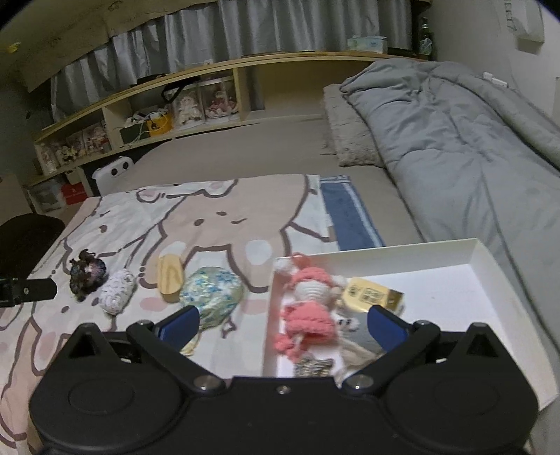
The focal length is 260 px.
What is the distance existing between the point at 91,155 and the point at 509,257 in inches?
67.81

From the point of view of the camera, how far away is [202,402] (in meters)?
0.05

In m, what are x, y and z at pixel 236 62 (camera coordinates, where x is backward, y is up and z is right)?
(-0.850, 0.728, -0.202)

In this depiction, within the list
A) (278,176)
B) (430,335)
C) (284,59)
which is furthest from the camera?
(284,59)

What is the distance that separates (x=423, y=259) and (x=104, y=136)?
150.0 cm

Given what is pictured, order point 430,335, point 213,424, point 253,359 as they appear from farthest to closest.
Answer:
point 253,359 > point 430,335 > point 213,424

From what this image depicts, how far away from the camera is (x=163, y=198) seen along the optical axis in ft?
1.99

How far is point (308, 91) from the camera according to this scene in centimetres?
115.2

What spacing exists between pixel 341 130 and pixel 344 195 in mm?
307

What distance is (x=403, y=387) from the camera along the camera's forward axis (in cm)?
5.0

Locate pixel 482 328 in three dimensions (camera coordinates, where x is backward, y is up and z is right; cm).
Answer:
(-7.0, -3.1, 7.0)

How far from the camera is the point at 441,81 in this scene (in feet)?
1.97

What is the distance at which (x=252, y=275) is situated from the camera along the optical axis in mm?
393

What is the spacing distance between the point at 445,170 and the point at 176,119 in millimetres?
1150

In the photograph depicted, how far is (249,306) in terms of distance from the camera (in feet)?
1.15

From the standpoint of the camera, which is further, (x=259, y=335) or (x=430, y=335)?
(x=259, y=335)

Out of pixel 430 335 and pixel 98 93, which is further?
pixel 98 93

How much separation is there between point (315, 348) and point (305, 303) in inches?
2.17

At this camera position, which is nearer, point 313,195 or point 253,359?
point 253,359

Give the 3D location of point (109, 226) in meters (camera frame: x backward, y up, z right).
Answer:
(-0.540, 0.042, -0.441)

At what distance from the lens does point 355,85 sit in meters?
0.65

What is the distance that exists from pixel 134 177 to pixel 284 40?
0.98 m

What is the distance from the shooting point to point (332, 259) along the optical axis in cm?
34.8
